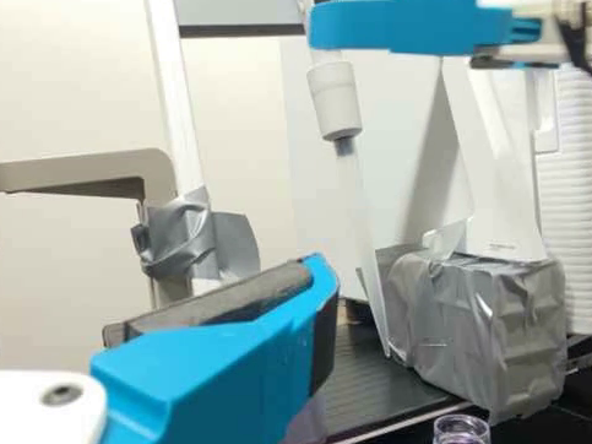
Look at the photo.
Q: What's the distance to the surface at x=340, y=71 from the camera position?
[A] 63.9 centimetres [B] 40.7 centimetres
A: [B] 40.7 centimetres
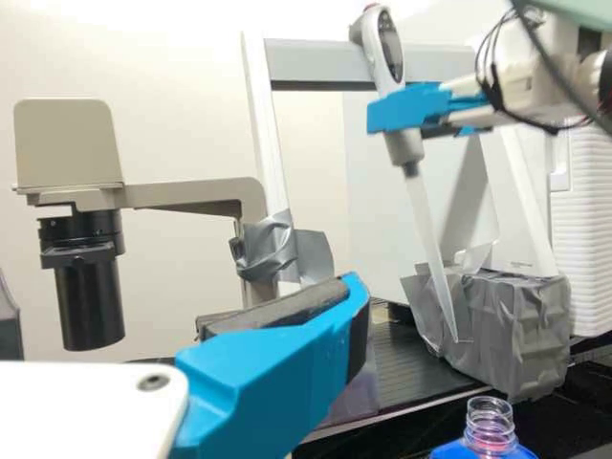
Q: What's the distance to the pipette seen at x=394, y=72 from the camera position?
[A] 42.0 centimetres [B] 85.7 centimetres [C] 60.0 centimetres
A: [A] 42.0 centimetres
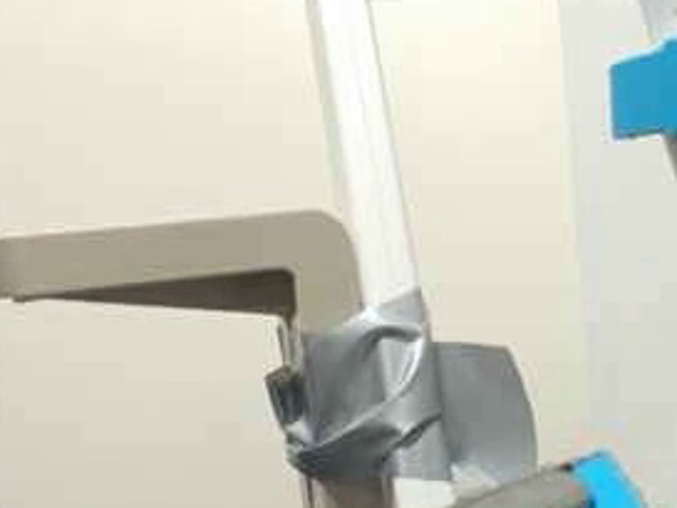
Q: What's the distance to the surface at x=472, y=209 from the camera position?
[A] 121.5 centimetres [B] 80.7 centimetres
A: [A] 121.5 centimetres
